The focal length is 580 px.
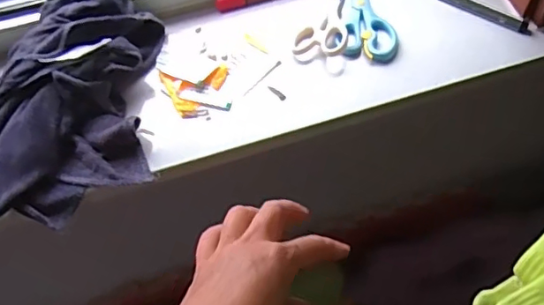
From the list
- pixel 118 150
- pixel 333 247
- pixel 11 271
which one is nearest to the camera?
pixel 333 247

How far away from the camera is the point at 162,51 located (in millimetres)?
578

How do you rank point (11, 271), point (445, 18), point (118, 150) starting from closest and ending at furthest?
point (118, 150), point (445, 18), point (11, 271)

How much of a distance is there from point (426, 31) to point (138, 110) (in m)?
0.304

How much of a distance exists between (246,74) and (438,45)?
0.657 feet

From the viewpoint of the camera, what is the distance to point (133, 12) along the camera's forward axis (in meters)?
0.565

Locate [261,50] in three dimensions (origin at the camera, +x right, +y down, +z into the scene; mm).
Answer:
(-10, -102, 573)

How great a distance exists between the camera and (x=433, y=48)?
58.0 cm

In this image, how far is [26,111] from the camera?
20.17 inches

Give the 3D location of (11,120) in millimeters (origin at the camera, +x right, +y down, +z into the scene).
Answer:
(-223, -28, 512)

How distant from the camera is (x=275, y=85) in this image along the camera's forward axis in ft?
1.809

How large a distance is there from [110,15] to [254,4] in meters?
0.149

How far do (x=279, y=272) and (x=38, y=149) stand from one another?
0.830ft

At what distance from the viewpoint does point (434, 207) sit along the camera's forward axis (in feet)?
2.979

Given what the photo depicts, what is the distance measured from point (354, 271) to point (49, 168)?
612mm

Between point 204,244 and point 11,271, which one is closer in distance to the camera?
point 204,244

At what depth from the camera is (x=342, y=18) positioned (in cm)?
57.9

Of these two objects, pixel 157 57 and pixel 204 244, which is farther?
pixel 157 57

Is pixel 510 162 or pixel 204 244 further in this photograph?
pixel 510 162

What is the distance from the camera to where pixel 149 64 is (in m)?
0.565

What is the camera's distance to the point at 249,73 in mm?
559

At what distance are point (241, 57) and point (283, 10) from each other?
0.237ft

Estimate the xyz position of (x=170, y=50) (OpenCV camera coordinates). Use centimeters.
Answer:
(-10.2, -10.2, 58.2)
